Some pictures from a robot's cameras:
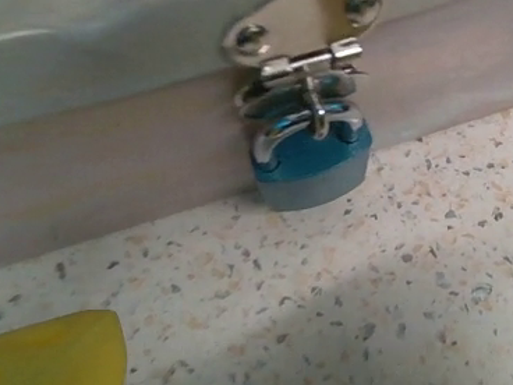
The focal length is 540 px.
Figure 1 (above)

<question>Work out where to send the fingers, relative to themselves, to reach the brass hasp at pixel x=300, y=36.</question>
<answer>0.4 cm left, 5.1 cm up and 0.8 cm forward, relative to the hand.</answer>
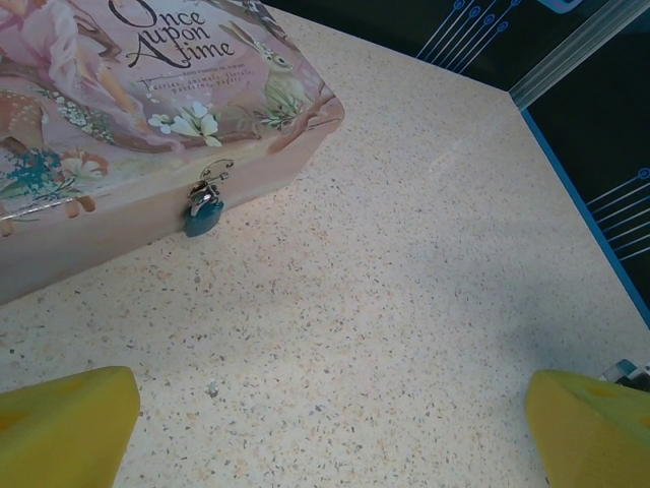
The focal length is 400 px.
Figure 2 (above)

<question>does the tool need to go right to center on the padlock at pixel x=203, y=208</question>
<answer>no</answer>
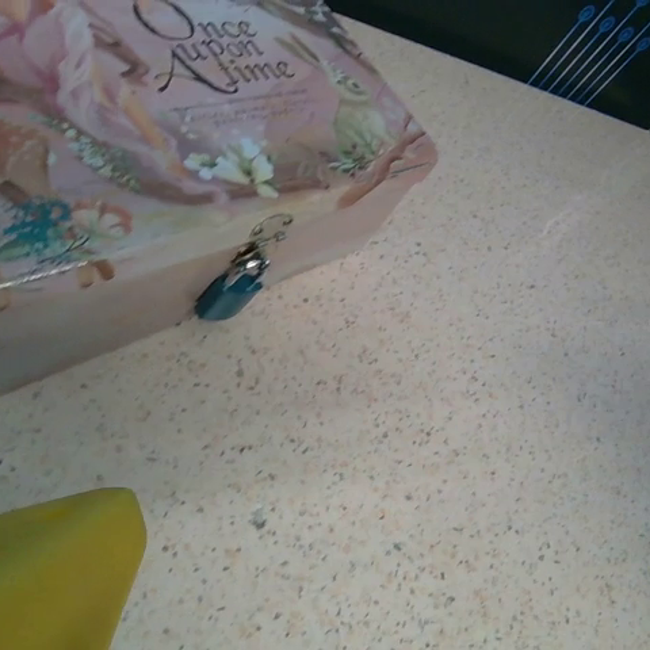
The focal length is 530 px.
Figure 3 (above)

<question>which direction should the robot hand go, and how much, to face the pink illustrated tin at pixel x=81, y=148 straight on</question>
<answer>Needs 11.2 cm left and 4.5 cm up to point at the pink illustrated tin at pixel x=81, y=148.</answer>
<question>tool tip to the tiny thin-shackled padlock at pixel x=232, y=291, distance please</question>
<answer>My estimate: 17.8 cm.</answer>
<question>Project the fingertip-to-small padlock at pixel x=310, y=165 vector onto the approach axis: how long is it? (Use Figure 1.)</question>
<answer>The small padlock at pixel x=310, y=165: 3.1 cm.</answer>
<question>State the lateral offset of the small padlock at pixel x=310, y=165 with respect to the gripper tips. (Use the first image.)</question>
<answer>Approximately 0.3 cm left.</answer>
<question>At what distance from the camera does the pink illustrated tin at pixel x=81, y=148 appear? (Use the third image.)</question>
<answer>18.3 cm.</answer>
